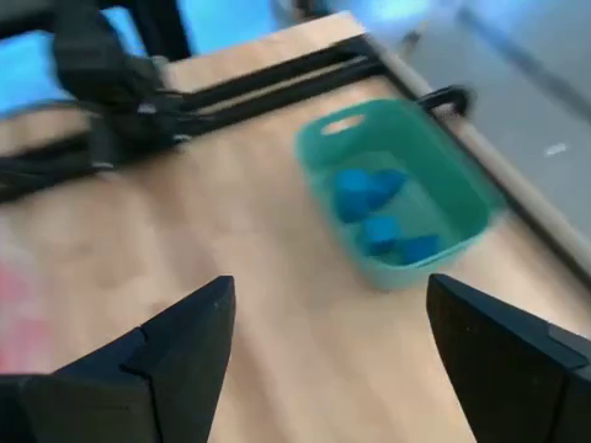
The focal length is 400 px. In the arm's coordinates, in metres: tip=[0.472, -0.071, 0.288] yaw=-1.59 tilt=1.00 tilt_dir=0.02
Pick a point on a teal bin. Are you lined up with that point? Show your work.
Teal bin: at (377, 135)
Going straight down, the gripper lands: below the image
Gap right in the image ~ 0.075 m
Gap up in the image ~ 0.335 m
Image right, in the arm's axes = (cos(yaw), sin(yaw)) = (cos(-1.59), sin(-1.59)) = (-0.019, -1.000)
Image up, in the arm's axes = (-sin(yaw), cos(yaw)) = (1.000, -0.019)
Move = gap right * image right + gap up * image up = 0.075 * (-0.019, -1.000) + 0.335 * (1.000, -0.019) = (0.334, -0.081) m
New position = tip + move = (0.472, -0.071) + (0.334, -0.081) = (0.806, -0.152) m
Length of the move = sqrt(0.334**2 + (-0.081)**2) = 0.344 m
Lined up (within 0.02 m)? 0.344 >= 0.02, so no
